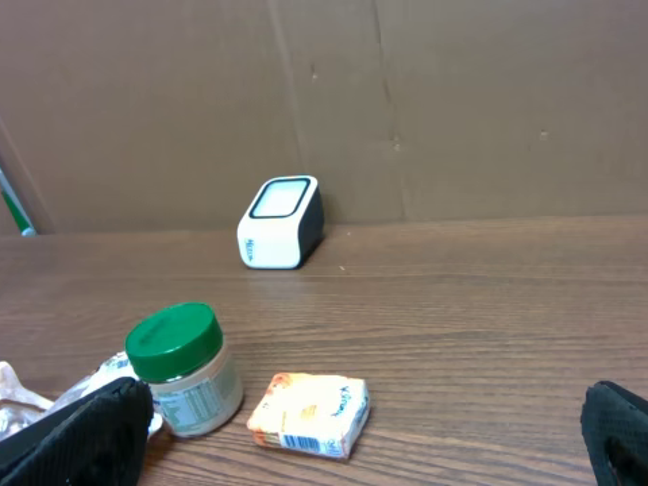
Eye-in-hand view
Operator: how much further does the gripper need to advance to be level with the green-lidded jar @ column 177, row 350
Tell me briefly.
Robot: 172 mm from the fingertips.
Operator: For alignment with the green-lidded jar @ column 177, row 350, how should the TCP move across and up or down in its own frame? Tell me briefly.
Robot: The gripper should go 139 mm left and 125 mm down.
